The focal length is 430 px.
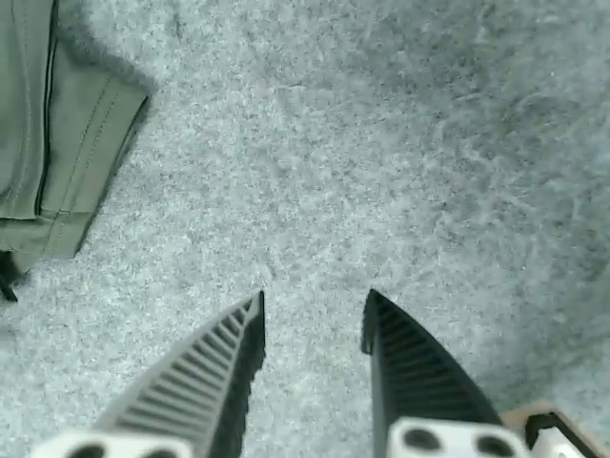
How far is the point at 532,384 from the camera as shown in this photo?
0.838ft

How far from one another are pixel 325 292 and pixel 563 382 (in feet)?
0.507

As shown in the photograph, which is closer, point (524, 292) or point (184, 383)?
point (184, 383)

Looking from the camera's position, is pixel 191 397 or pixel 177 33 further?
pixel 177 33

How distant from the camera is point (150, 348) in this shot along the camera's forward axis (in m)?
0.254

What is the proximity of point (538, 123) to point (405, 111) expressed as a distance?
0.062m

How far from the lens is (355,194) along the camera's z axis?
218 millimetres

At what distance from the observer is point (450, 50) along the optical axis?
0.191 meters

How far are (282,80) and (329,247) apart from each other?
0.086m

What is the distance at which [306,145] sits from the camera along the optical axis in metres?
0.210

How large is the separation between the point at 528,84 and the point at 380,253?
0.103m

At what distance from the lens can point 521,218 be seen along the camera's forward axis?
21.9 cm

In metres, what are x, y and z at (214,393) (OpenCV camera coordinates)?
(-0.016, 0.034, 0.088)

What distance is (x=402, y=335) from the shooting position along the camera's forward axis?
0.107 meters

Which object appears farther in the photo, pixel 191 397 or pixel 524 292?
pixel 524 292

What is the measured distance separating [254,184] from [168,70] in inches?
2.59

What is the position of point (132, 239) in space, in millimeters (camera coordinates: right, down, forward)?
(-86, 7, 228)

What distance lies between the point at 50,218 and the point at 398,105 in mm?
181

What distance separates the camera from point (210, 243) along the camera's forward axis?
0.752 feet

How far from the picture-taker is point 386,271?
9.13 inches

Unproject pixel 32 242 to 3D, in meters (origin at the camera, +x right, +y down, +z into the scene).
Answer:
(-0.137, 0.008, 0.227)
